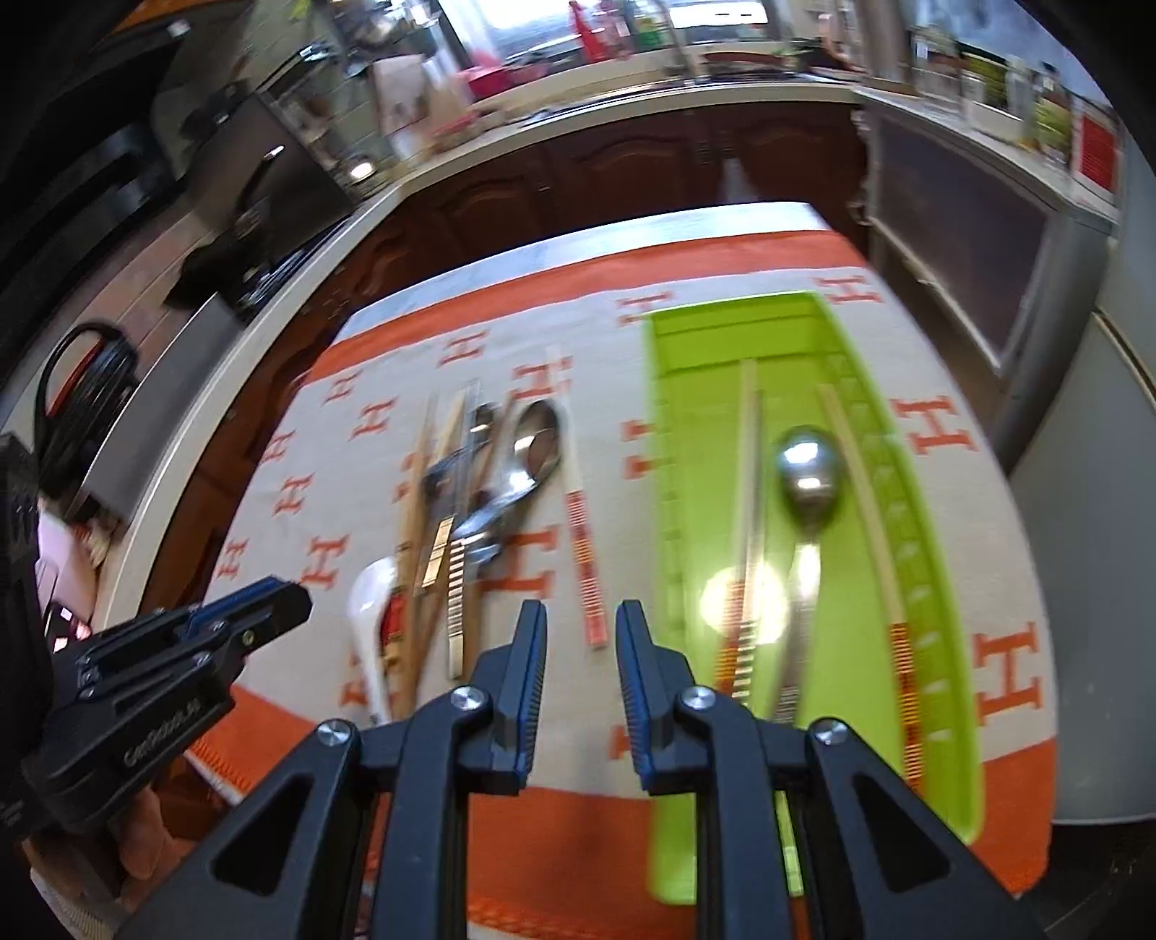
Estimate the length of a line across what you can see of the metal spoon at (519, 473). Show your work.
Actual size ≈ 11.2 cm
Opposite edges: (469, 563), (555, 409)
Apparent size = √((555 − 469)² + (563 − 409)²) = 176 px
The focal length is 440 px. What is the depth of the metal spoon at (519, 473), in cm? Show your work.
Depth = focal length × actual size / apparent size = 440 × 11.2 / 176 = 28.0 cm
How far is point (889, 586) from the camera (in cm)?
16.5
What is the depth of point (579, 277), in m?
0.404
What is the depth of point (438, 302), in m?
0.481
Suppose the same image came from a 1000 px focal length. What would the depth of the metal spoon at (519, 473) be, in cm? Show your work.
Depth = focal length × actual size / apparent size = 1000 × 11.2 / 176 = 63.6 cm
